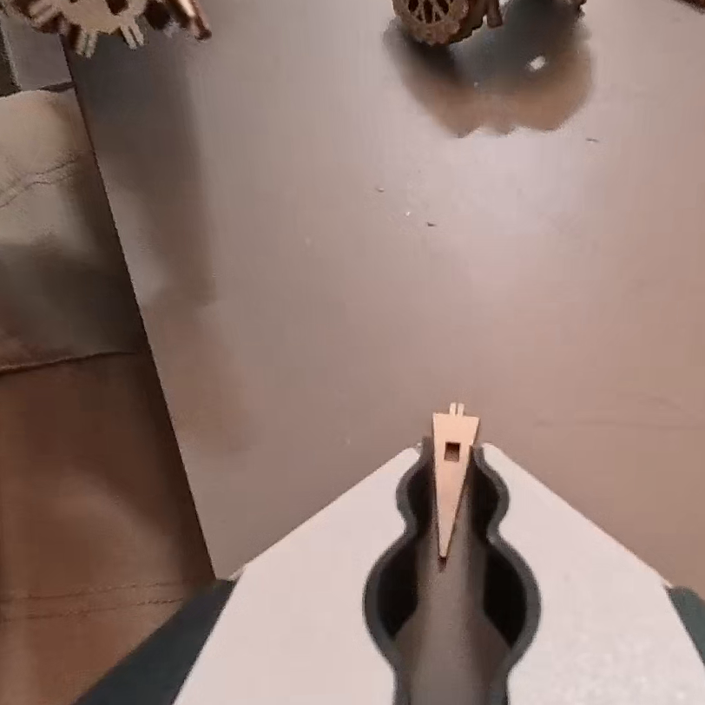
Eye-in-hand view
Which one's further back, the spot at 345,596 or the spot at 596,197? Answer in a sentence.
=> Of the two, the spot at 345,596 and the spot at 596,197, the farther is the spot at 596,197.
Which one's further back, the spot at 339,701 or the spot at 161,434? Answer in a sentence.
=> Of the two, the spot at 339,701 and the spot at 161,434, the farther is the spot at 161,434.
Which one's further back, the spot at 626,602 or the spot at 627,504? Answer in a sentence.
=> Of the two, the spot at 626,602 and the spot at 627,504, the farther is the spot at 627,504.
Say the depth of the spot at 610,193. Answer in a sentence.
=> Measured from the camera, the spot at 610,193 is 182 mm away.
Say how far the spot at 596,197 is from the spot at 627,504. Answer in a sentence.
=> Going straight from the spot at 596,197 to the spot at 627,504 covers 80 mm.
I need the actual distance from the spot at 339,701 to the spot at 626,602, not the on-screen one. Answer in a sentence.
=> distance from the spot at 339,701 to the spot at 626,602 is roughly 39 mm
